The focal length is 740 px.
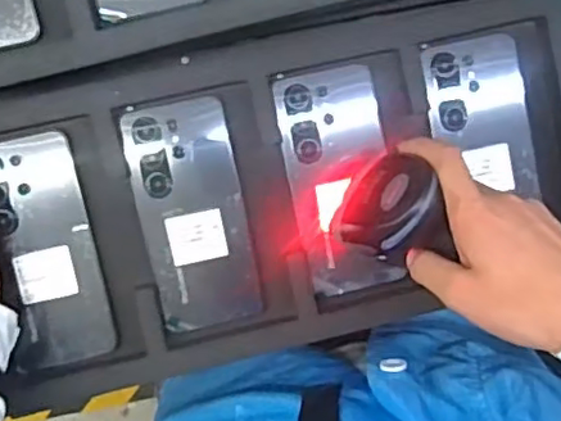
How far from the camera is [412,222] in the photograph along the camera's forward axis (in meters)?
0.454

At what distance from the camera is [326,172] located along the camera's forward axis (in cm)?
56.5

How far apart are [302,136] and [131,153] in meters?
0.127

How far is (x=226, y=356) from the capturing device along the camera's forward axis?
55.8 centimetres

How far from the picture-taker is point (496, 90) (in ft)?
1.869

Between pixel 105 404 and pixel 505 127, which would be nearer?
pixel 505 127

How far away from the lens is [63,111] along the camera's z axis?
0.541 meters

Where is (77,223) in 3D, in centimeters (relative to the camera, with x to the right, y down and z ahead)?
(-14.9, 1.0, 55.0)

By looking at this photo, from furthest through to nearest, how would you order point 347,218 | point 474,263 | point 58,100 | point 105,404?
point 105,404 > point 58,100 > point 347,218 > point 474,263

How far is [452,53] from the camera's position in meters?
0.567

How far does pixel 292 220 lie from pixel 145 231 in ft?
0.359

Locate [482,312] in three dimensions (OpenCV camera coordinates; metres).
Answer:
(0.116, 0.059, 0.428)

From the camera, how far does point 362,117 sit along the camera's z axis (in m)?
0.561

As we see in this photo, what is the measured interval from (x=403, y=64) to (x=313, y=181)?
4.33 inches

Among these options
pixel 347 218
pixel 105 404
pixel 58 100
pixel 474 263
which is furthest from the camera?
pixel 105 404

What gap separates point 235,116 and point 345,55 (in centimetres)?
9.4

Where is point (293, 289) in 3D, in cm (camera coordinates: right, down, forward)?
(1.0, 6.0, 56.1)

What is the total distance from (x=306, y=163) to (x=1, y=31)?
0.230m

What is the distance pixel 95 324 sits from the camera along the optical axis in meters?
0.557

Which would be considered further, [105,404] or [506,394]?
[105,404]

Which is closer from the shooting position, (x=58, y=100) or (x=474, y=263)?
(x=474, y=263)

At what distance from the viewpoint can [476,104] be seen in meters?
0.567

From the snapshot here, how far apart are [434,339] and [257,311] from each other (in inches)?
6.66
